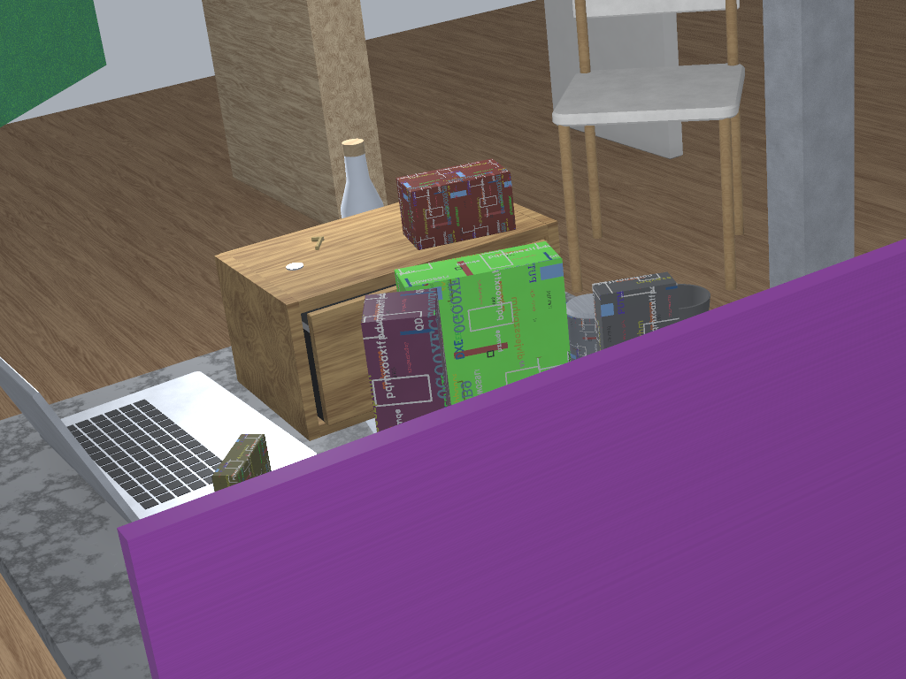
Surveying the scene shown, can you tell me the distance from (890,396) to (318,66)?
3042mm

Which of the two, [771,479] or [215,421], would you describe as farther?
[215,421]

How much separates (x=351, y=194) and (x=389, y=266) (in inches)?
12.88

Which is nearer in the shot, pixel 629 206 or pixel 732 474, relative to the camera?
pixel 732 474

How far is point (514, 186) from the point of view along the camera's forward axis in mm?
4516

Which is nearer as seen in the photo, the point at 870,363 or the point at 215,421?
the point at 870,363

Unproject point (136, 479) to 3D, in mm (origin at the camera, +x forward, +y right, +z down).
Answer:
(1650, -354, 157)

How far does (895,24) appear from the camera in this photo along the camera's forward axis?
587.3 cm

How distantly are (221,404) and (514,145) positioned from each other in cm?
323.2

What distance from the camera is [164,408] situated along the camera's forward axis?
5.955 ft

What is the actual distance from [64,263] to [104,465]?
108.47 inches

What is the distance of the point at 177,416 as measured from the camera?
1790 mm

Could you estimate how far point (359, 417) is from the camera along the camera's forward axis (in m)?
1.744

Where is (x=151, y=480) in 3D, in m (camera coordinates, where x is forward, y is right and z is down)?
(1.647, -0.336, 0.158)

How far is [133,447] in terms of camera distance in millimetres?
1724

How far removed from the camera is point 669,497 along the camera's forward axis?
3.761ft

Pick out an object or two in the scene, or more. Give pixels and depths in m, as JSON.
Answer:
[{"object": "laptop", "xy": [152, 439], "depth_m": 1.738}]

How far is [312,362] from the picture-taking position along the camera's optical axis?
66.98 inches
